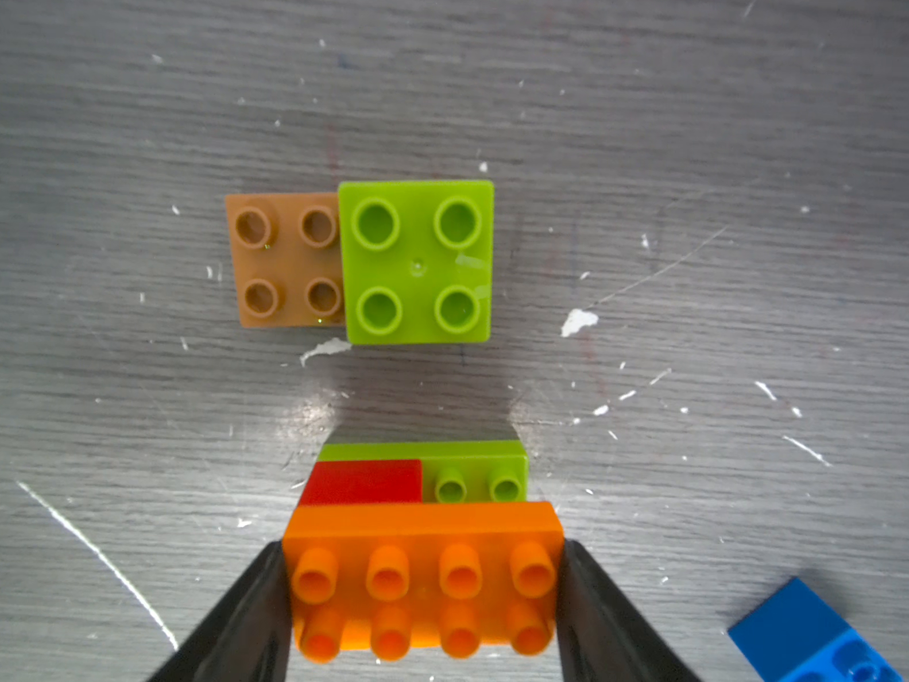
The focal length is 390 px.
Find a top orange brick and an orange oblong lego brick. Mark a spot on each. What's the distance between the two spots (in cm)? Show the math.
Top orange brick: at (284, 228), depth ≈ 9.3 cm
Orange oblong lego brick: at (429, 575), depth ≈ 8.6 cm
Difference across the image ≈ 8.2 cm
Depth difference = 9.3 - 8.6 = 0.7 cm
Distance = √(difference across the image² + depth difference²) = √(8.2² + 0.7²) = 8.2 cm
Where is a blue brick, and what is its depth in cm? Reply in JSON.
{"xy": [797, 642], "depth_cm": 12.5}
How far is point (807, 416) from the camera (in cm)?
11.8
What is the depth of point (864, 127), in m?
0.099
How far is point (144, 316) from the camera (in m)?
0.110
